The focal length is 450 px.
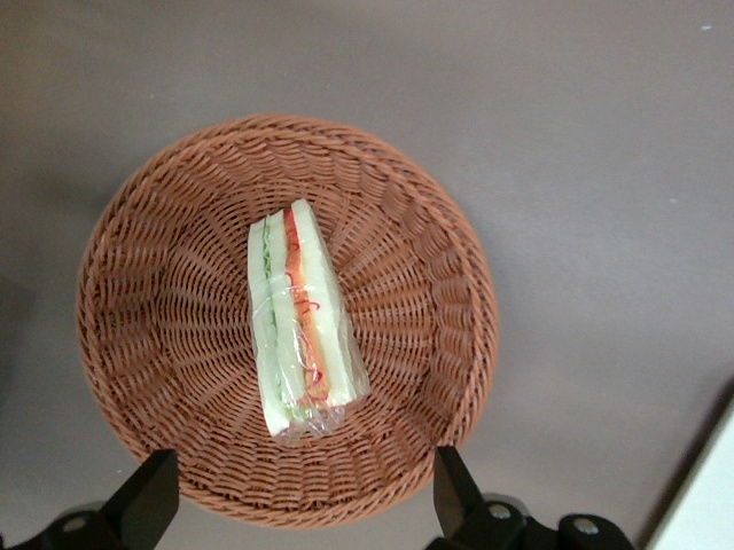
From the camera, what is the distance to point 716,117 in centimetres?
32.0

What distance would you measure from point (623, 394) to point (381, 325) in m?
0.20

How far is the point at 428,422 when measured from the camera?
32.7 centimetres

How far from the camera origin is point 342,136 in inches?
11.02

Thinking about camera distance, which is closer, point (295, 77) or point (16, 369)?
point (295, 77)

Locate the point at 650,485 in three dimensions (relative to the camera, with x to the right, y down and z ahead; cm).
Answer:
(23.3, 17.0, 36.7)

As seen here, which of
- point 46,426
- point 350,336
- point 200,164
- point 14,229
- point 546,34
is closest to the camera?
point 350,336

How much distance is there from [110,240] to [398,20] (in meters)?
0.26

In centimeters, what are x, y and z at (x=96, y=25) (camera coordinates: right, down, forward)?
(-20.3, -18.9, 32.8)

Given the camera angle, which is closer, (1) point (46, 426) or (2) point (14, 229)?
(2) point (14, 229)

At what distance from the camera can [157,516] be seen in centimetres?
12.6

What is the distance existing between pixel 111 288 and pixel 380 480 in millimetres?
239

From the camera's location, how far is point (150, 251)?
32.9cm

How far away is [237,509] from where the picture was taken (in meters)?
0.33

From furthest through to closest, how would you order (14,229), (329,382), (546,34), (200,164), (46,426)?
(46,426), (14,229), (546,34), (200,164), (329,382)

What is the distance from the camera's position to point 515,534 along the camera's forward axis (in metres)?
0.10

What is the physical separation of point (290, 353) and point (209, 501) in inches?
6.49

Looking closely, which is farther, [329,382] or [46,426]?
[46,426]

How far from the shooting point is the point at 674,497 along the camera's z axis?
0.37 m

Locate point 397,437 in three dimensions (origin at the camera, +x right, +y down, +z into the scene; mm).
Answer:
(21, 120, 340)

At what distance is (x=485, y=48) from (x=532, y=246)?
0.489 ft

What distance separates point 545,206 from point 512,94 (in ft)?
0.28

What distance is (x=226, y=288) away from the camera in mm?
341
